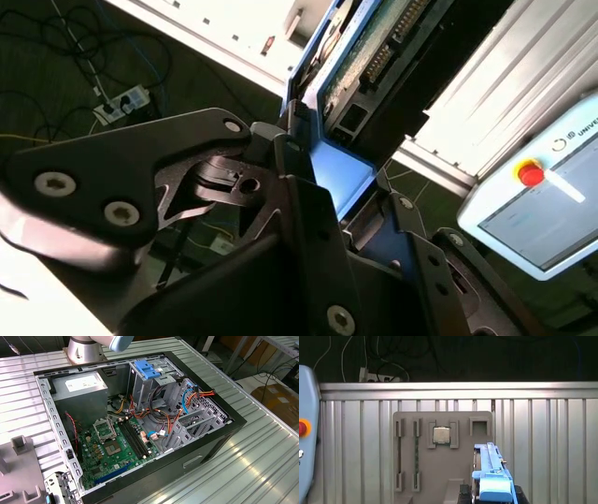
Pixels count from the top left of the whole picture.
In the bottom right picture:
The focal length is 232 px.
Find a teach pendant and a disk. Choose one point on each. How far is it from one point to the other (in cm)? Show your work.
Teach pendant: at (300, 438), depth ≈ 44.4 cm
Disk: at (493, 482), depth ≈ 13.7 cm
Difference in the image plane ≈ 35.5 cm
Depth difference = 44.4 − 13.7 = 30.7 cm
Distance = √(difference in the image plane² + depth difference²) = √(35.5² + 30.7²) = 46.9 cm
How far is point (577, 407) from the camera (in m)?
0.499
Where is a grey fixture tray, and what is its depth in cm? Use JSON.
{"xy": [442, 456], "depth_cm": 47.8}
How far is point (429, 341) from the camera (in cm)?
130.7
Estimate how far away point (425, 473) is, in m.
0.478
